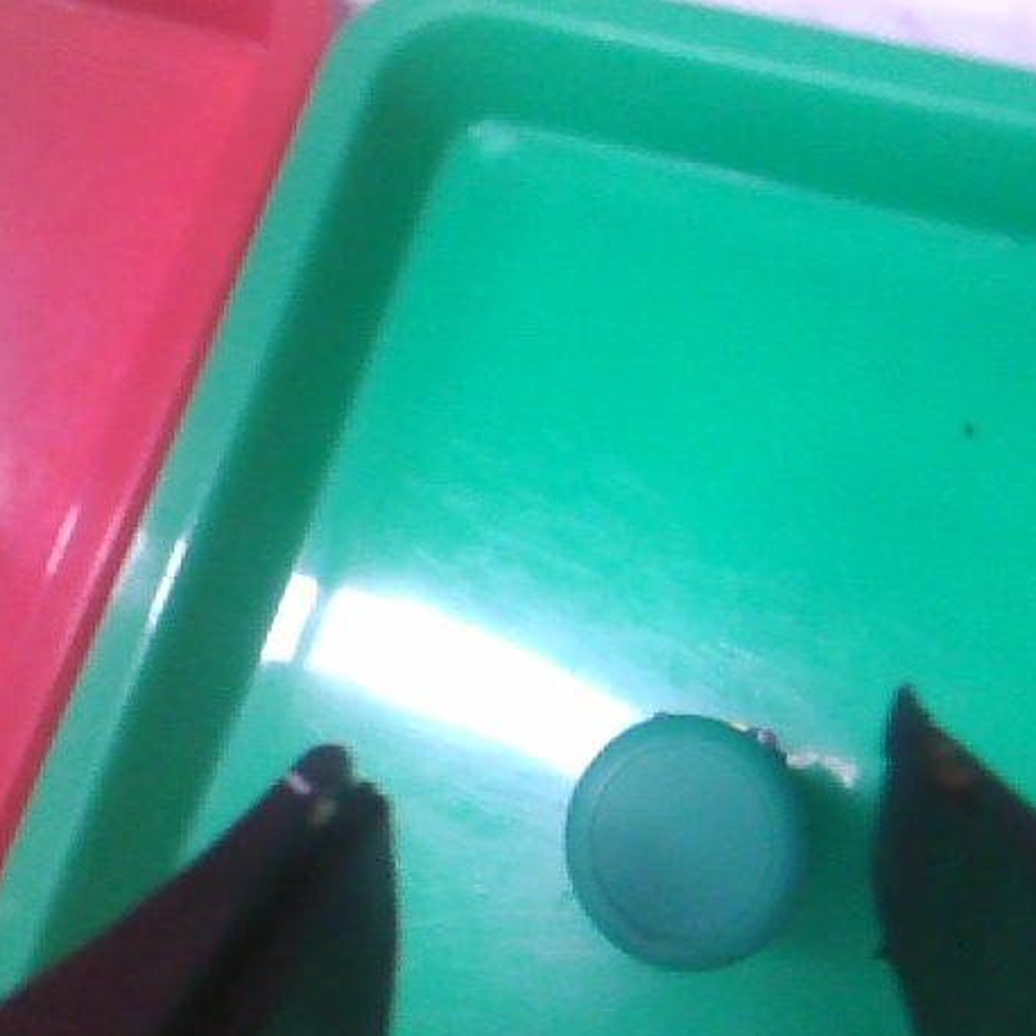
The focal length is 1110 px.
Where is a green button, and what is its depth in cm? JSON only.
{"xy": [688, 817], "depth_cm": 17.2}
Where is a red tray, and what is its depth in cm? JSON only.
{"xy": [84, 145], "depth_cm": 30.5}
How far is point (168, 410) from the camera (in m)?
0.250
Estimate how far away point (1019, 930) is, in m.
0.078
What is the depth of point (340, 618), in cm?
26.4
